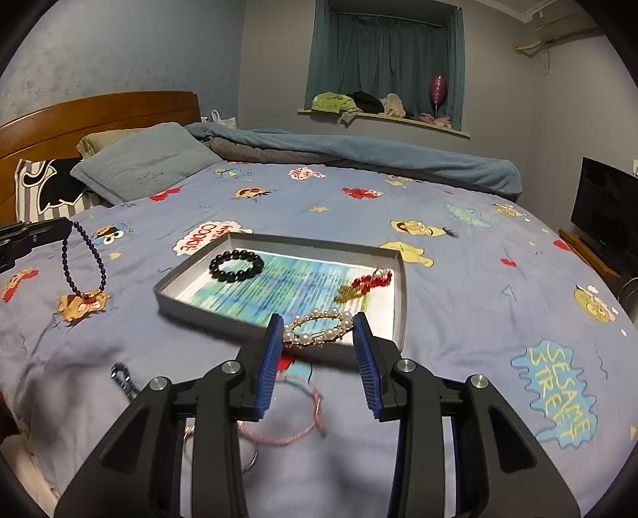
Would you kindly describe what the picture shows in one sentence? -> A black gripper reaches over a bed with a cartoon-patterned sheet, where several bracelets lie in and around a grey-framed tray.
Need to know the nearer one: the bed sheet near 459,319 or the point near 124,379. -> That would be the point near 124,379.
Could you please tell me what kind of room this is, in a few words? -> A bedroom.
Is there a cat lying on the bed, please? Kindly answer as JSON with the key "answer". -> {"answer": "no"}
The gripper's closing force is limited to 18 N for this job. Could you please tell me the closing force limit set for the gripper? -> The gripper's closing force is limited to 18 N.
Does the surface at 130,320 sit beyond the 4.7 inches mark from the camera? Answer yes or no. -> yes
